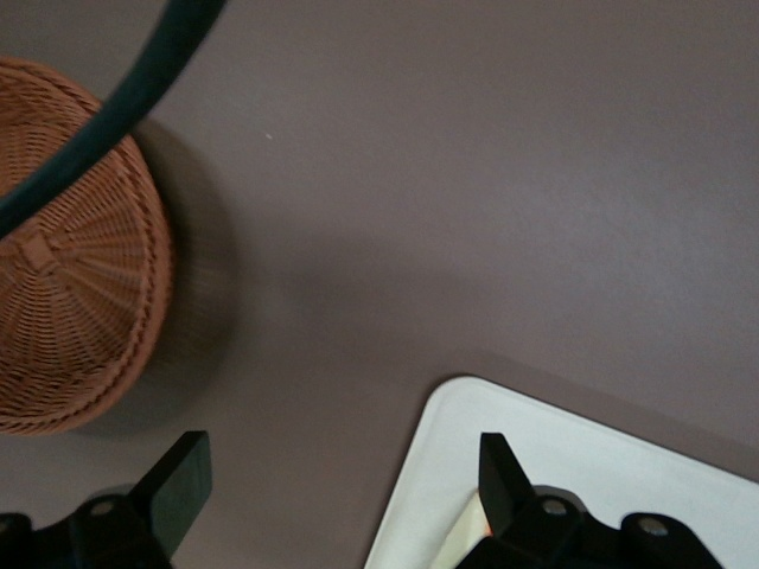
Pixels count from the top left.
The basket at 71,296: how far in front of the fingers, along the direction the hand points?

Looks like 23 cm.

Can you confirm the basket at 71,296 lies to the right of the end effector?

no

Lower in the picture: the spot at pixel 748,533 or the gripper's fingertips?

The spot at pixel 748,533 is lower in the picture.

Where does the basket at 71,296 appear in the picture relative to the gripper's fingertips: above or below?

In the picture, the basket at 71,296 is above the gripper's fingertips.

